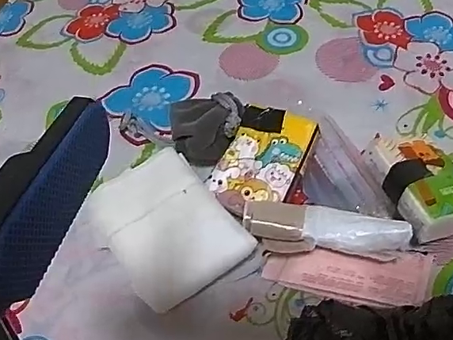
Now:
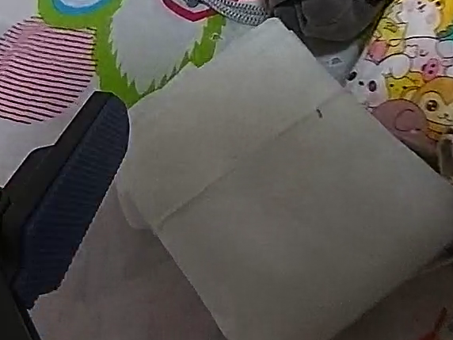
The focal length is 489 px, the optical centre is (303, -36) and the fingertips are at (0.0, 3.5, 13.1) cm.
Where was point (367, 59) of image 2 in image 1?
[218, 169]
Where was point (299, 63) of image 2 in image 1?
[179, 168]
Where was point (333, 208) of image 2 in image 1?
[186, 234]
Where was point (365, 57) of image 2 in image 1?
[217, 168]
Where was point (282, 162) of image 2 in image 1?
[164, 212]
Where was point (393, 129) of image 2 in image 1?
[225, 203]
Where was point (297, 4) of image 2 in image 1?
[184, 139]
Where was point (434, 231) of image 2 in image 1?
[237, 251]
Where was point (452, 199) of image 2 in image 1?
[245, 236]
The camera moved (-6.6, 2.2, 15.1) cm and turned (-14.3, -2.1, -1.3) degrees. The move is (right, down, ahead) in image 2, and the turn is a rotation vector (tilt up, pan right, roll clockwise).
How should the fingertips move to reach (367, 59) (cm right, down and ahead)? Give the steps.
Match in image 1: (218, 169)
Lens distortion: too large to triangulate
Depth by eye ~ 15.9 cm
Right of the camera = (x - centre x) * depth / focal length = (367 - 303) * 15.9 / 489 = 2.1 cm
Down from the camera = (y - centre y) * depth / focal length = (59 - (-36)) * 15.9 / 489 = 3.1 cm
Offset = (right, down, depth) - fingertips = (2.1, 3.1, 15.9) - (0.0, 3.5, 13.1) = (2.1, -0.4, 2.8) cm
Would closing now pinch that exact spot? no
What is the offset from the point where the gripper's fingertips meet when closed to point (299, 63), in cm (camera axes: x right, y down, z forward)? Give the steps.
Match in image 1: (179, 168)
Lens distortion: too large to triangulate
Depth by eye ~ 14.4 cm
Right of the camera = (x - centre x) * depth / focal length = (299 - 303) * 14.4 / 489 = -0.1 cm
Down from the camera = (y - centre y) * depth / focal length = (63 - (-36)) * 14.4 / 489 = 2.9 cm
Offset = (right, down, depth) - fingertips = (-0.1, 2.9, 14.4) - (0.0, 3.5, 13.1) = (-0.1, -0.6, 1.3) cm
Would closing now pinch that exact spot? maybe
